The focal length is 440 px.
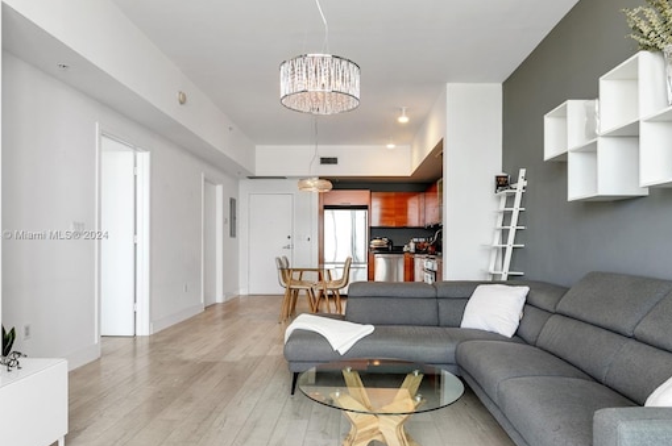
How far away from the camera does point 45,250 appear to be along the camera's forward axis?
3.59 meters

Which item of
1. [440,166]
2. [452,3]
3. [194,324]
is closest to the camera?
[452,3]

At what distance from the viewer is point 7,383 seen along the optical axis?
6.43ft

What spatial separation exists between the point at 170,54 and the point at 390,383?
386 cm

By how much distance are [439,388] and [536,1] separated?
298 cm

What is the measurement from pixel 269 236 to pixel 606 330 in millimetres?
7409

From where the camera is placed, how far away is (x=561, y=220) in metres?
3.57

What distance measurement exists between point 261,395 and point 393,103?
13.6 ft

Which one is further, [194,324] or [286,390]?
[194,324]

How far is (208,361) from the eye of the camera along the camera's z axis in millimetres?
4037

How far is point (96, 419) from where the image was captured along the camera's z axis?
2751 mm

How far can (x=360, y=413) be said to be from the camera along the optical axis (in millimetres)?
1941

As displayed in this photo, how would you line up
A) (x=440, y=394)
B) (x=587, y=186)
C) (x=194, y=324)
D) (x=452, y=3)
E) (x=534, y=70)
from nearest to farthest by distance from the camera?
(x=440, y=394) < (x=587, y=186) < (x=452, y=3) < (x=534, y=70) < (x=194, y=324)

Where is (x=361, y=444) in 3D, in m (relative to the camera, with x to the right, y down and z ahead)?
(0.12, 1.01, 1.97)

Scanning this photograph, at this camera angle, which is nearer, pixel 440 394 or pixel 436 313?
pixel 440 394

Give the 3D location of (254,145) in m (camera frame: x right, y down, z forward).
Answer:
(-1.52, -1.47, 8.50)

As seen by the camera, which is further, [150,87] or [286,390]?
[150,87]

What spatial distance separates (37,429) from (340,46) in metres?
3.66

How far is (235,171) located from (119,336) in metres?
3.77

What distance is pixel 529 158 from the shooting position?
4245 millimetres

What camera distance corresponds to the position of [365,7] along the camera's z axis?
3.51 m

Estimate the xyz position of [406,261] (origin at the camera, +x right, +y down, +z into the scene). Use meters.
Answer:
(1.38, 0.75, 8.50)

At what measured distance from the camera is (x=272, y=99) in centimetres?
581
